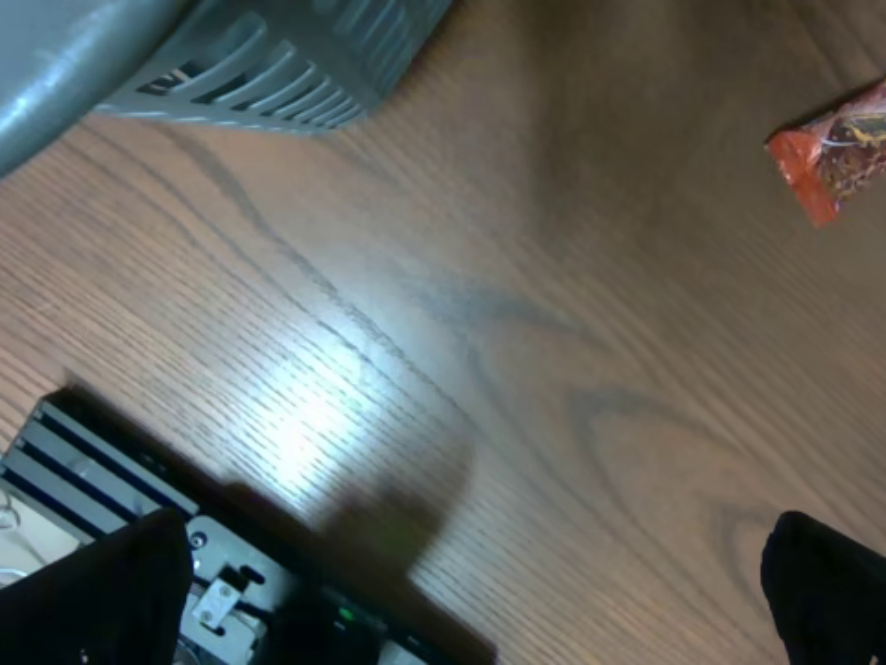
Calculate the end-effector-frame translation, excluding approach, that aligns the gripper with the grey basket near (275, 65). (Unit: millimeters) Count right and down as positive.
-47, -67
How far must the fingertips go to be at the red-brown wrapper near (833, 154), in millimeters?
306
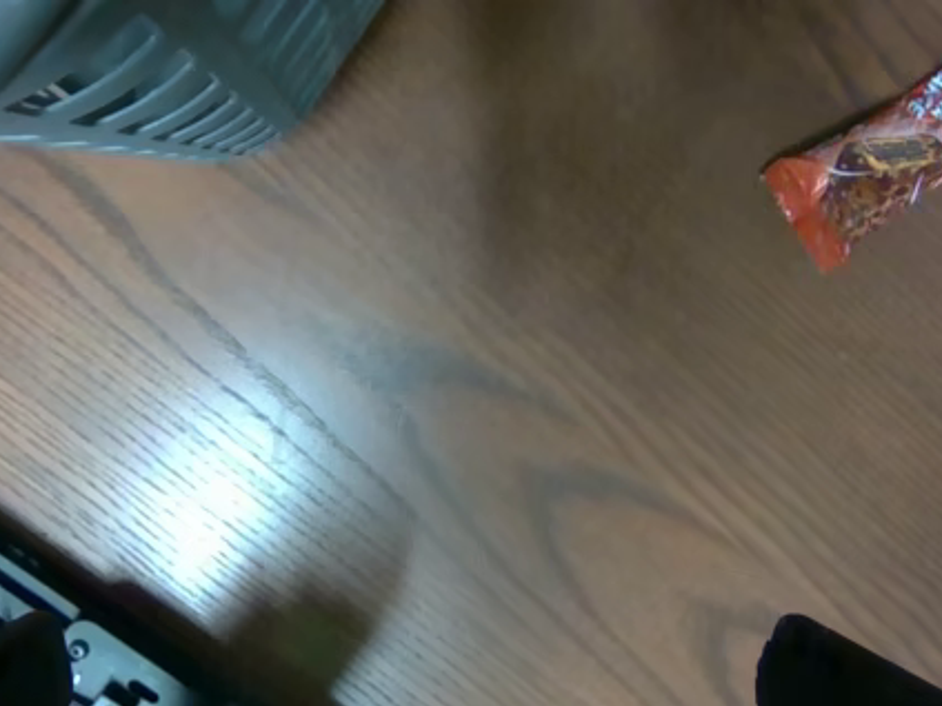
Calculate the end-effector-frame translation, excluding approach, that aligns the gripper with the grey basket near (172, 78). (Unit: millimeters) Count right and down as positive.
-47, -67
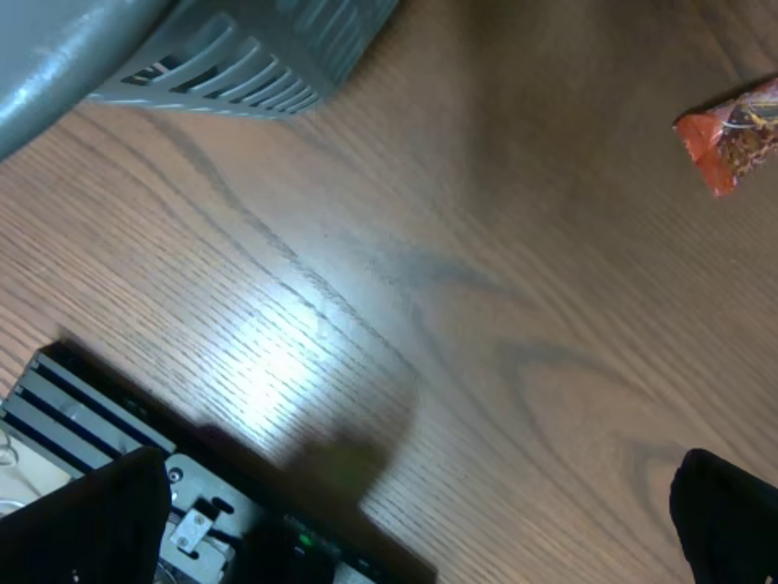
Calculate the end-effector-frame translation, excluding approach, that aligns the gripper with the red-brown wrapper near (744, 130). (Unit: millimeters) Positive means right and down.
190, -23
